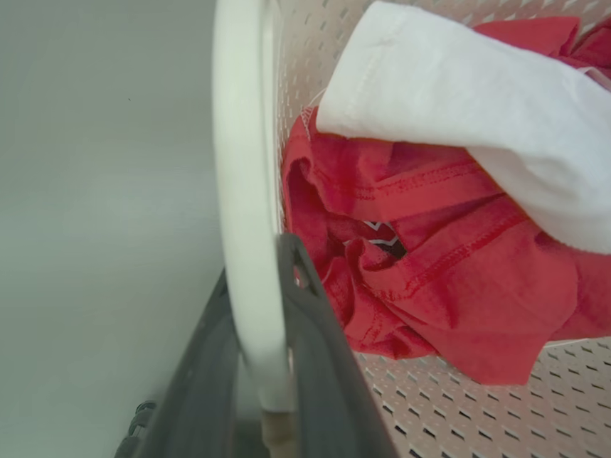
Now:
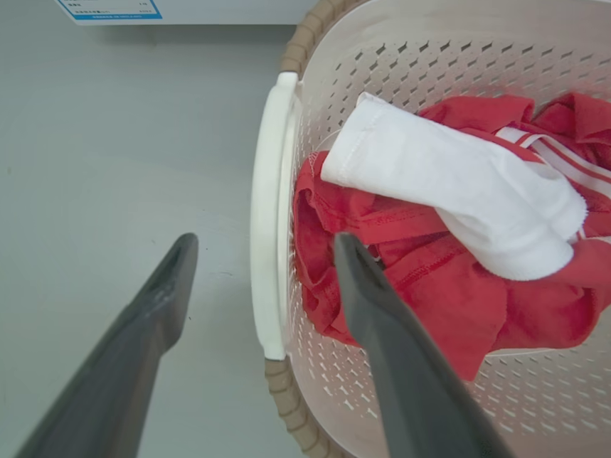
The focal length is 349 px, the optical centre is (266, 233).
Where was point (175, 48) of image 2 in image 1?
out of view
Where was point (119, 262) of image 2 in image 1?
[62, 67]
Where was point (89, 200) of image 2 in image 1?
[22, 7]
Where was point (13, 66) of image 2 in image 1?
out of view
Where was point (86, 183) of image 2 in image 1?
out of view
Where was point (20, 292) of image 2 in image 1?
out of view
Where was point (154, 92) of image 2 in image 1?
out of view
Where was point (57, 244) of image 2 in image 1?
out of view
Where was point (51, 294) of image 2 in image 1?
out of view
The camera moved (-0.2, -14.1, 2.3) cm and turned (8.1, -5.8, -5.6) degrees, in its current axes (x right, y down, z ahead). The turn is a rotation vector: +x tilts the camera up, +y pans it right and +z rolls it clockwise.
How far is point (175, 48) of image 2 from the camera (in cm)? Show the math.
Match in image 1: out of view, so can't triangulate
Depth by eye ≈ 30.8 cm
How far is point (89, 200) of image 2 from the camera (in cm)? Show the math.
Match in image 1: (22, 7)
Lens distortion: too large to triangulate
Depth by eye ≈ 30.8 cm
